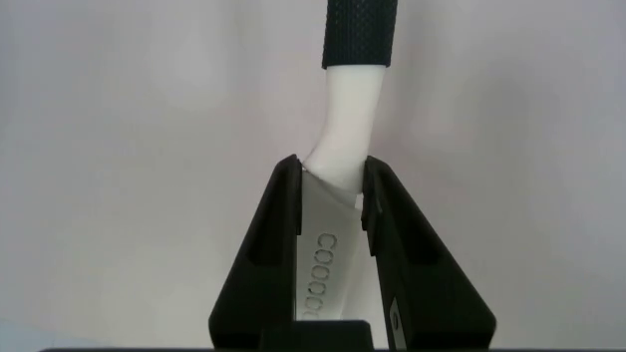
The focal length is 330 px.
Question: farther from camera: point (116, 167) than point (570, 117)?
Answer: yes

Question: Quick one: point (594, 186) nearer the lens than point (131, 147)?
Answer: yes

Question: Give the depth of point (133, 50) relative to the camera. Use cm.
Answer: about 19.9 centimetres

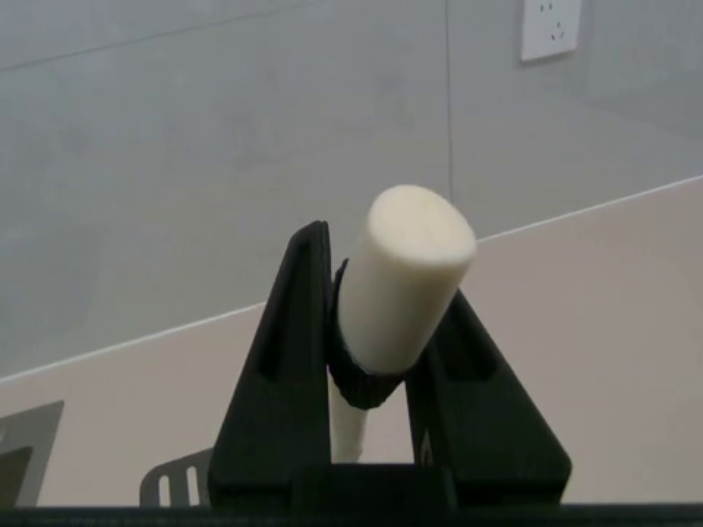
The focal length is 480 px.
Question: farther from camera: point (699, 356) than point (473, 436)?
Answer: yes

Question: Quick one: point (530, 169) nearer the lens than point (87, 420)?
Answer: no

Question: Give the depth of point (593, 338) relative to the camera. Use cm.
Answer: about 51.5 centimetres

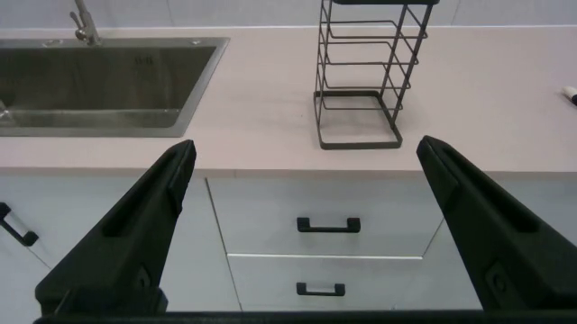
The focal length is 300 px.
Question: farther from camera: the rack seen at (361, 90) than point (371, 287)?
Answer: no

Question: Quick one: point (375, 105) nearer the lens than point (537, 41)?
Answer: yes

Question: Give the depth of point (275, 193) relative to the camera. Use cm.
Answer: about 43.5 centimetres

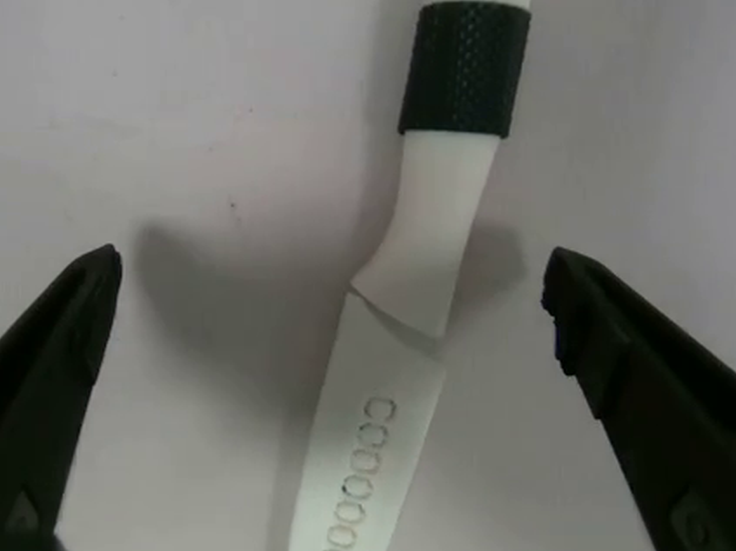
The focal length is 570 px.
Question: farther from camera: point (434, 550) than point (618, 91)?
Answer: yes

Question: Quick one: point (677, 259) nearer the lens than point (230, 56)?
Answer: no

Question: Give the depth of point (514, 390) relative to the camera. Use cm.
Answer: about 14.8 centimetres

